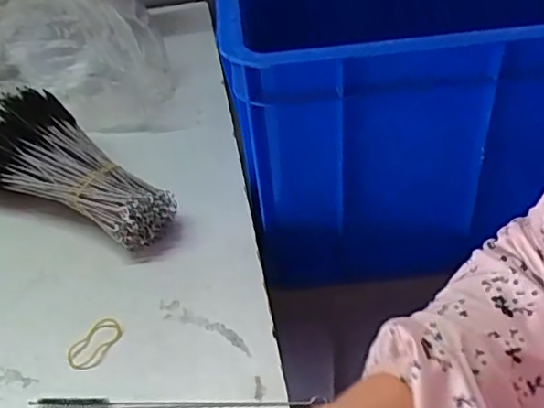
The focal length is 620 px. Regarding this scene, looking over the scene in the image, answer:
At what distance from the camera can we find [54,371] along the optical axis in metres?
0.439

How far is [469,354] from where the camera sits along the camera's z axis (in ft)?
0.990

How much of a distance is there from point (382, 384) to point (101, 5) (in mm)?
512

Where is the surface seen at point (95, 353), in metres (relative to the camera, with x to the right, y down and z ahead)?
(-0.127, 0.108, 0.450)

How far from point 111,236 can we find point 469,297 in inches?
11.94

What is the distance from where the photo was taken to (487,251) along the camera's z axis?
1.152 feet

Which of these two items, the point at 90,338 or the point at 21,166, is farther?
the point at 21,166

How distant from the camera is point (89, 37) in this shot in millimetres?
642

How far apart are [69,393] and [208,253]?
15.4 cm

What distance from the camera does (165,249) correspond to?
0.522 m

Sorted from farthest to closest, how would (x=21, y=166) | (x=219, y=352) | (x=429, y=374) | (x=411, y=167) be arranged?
(x=21, y=166) > (x=411, y=167) > (x=219, y=352) > (x=429, y=374)

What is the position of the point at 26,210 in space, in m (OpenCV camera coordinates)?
(-0.225, 0.006, 0.571)

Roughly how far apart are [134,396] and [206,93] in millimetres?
389

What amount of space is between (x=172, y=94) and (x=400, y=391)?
0.491 m

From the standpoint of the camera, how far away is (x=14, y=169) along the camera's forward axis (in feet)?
1.807

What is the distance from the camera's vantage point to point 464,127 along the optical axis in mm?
475

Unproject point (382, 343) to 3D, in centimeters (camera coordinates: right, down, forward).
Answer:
(5.7, 7.1, 32.0)

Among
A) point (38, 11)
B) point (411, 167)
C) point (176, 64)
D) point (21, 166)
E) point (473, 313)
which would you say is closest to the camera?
point (473, 313)

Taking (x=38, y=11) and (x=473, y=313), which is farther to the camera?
(x=38, y=11)

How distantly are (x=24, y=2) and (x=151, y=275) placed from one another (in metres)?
0.353

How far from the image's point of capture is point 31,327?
0.470m

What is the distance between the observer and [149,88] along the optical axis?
676mm

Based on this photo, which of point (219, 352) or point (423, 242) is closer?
point (219, 352)
